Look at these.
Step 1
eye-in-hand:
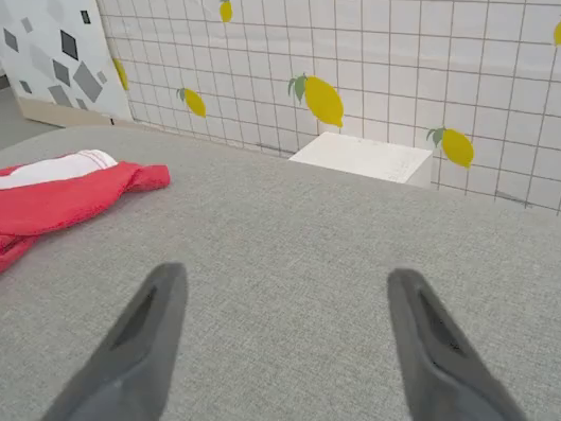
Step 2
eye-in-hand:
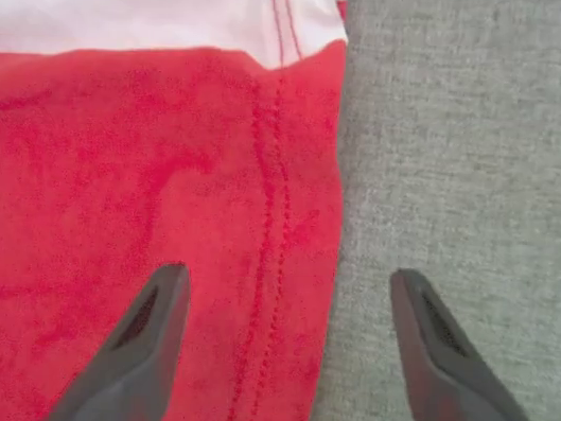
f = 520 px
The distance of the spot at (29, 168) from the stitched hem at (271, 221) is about 7.6 cm.
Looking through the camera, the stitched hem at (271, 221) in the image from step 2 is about 12.4 cm away.
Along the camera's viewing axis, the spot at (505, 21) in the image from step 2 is 11.3 cm out.
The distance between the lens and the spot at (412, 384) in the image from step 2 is 8.9 cm.
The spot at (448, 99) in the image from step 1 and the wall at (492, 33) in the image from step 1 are 11.7 cm apart.
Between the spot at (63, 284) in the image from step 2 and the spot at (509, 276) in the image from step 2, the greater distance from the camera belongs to the spot at (63, 284) in the image from step 2.
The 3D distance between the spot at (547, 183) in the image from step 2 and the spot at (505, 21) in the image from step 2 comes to 3.6 cm.
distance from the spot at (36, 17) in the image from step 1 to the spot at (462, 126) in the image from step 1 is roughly 108.8 cm
